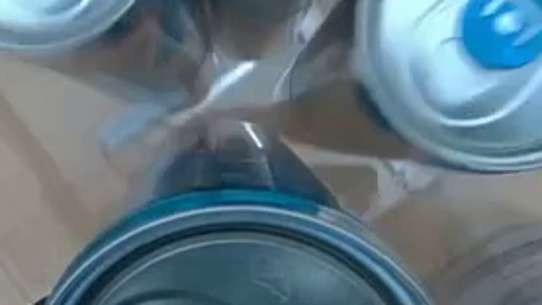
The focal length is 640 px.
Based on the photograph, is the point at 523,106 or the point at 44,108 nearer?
the point at 523,106

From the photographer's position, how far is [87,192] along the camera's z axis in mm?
251

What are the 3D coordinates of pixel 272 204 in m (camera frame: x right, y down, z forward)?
(0.000, 0.006, 0.077)

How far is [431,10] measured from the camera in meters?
0.119

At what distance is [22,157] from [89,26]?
14.8 centimetres

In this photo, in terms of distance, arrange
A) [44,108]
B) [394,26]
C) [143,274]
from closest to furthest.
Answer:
[143,274] → [394,26] → [44,108]

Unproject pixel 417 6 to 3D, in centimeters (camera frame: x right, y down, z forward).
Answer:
(2.5, -2.5, 12.0)

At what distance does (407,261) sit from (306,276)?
0.188 meters

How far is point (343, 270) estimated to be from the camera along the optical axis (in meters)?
0.080

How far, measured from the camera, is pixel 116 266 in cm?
7.5

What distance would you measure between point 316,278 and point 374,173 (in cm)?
18.0

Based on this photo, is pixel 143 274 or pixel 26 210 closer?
pixel 143 274

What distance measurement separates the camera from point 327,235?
0.258ft

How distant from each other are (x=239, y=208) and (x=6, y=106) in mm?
202

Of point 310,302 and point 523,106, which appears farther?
point 523,106

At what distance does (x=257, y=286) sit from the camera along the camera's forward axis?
78 millimetres

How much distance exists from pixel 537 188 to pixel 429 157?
154mm

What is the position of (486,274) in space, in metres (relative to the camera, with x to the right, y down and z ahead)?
(0.082, 0.048, 0.260)

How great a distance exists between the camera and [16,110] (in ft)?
0.815

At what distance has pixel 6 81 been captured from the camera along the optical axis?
24.8 cm

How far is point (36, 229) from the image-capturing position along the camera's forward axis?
0.250 metres

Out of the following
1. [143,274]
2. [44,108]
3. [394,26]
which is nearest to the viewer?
[143,274]
